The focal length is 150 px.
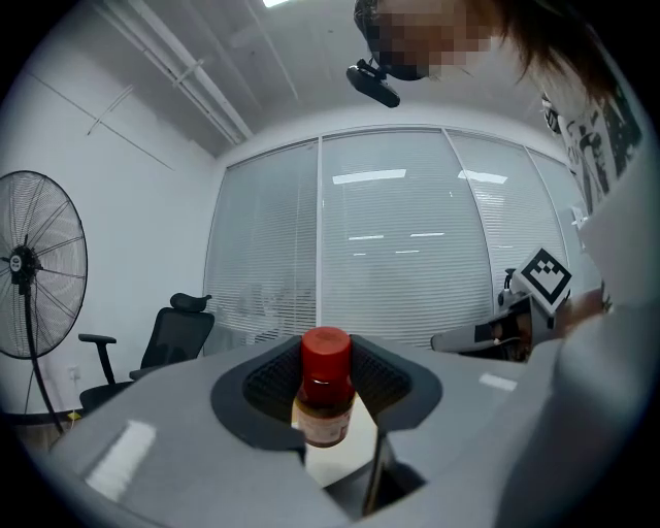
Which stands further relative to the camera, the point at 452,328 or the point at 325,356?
the point at 452,328

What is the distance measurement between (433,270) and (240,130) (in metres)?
2.123

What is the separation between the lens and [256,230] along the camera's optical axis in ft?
3.703

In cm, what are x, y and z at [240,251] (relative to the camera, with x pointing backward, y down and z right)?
(-113.2, -10.4, -67.2)

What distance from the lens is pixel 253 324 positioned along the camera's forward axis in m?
1.010

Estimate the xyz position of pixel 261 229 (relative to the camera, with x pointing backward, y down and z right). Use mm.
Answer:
(-1119, -266, -494)

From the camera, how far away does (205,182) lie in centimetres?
127.7

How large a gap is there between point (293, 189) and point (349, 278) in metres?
0.798

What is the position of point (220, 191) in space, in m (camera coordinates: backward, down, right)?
(-1.318, -0.745, -1.080)

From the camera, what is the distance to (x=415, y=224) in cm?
86.6

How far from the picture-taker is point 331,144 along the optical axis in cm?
111.2

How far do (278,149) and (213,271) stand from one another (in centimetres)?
124.8

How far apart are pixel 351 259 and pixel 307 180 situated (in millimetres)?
695

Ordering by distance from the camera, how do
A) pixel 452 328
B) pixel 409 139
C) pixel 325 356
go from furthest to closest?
pixel 409 139, pixel 452 328, pixel 325 356

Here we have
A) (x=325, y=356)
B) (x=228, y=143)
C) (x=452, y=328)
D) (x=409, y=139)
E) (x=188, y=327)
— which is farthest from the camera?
(x=228, y=143)

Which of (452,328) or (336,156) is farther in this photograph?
(336,156)

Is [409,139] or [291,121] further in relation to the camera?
[291,121]

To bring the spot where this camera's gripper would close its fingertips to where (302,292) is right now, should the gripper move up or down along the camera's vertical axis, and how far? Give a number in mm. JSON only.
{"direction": "down", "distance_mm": 124}

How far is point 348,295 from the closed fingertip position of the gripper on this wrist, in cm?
80.8

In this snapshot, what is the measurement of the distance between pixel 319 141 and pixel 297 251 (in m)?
0.975

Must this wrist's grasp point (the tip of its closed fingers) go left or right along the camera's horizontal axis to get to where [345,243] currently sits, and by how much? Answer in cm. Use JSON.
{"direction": "right", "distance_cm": 11.4}

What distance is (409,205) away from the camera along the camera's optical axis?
2.923 feet

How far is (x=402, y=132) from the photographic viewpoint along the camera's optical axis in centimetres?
97.6

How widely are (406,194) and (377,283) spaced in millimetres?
616

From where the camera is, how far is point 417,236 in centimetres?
85.3

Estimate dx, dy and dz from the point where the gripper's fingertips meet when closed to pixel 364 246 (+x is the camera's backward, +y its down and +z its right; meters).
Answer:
(-0.814, -0.159, 0.224)

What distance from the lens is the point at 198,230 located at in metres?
1.210
